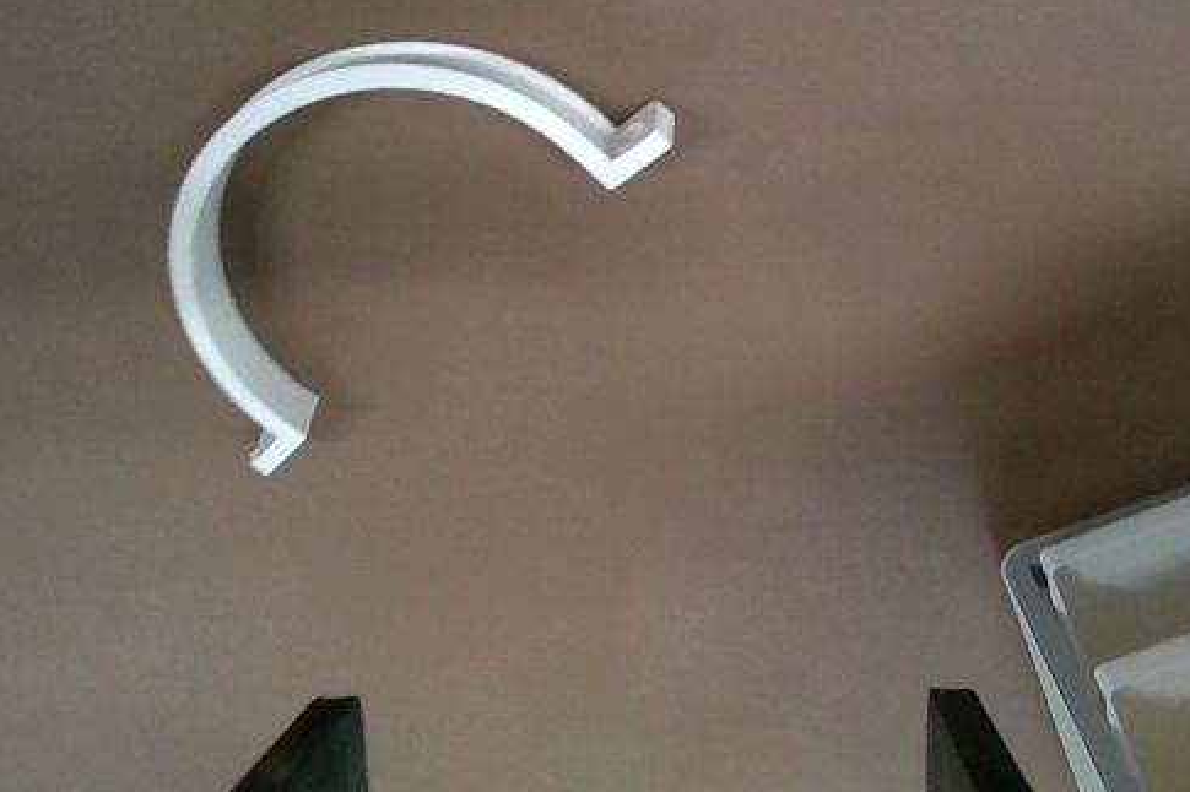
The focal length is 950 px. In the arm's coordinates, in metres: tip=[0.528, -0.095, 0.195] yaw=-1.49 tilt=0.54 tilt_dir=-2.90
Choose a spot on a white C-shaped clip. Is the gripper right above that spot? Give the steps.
White C-shaped clip: at (199, 248)
Where the gripper would land: (623, 197)
Gap right in the image ≈ -0.135 m
Gap up in the image ≈ 0.000 m
Image right, in the arm's axes = (cos(yaw), sin(yaw)) = (cos(-1.49), sin(-1.49)) = (0.081, -0.997)
Image up, in the arm's axes = (-sin(yaw), cos(yaw)) = (0.997, 0.081)
Move = gap right × image right + gap up × image up = -0.135 × (0.081, -0.997) + 0.000 × (0.997, 0.081) = (-0.011, 0.135) m
New position = tip + move = (0.528, -0.095) + (-0.011, 0.135) = (0.517, 0.040) m
Length of the move = √((-0.011)² + 0.135²) = 0.135 m
Lined up (within 0.02 m)? 0.135 ≥ 0.02, so no
